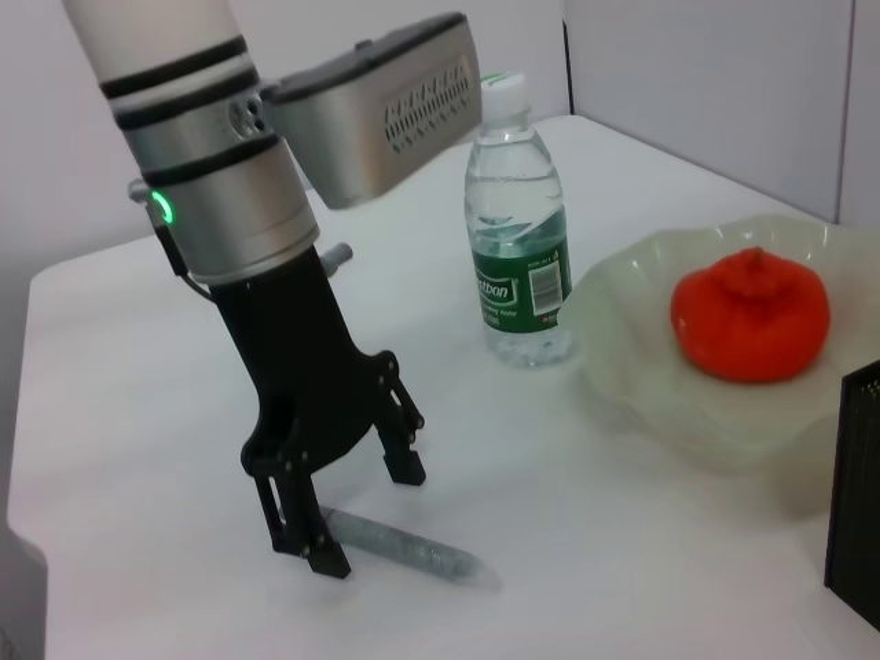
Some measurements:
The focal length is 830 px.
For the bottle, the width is 58 mm.
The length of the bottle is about 180 mm.
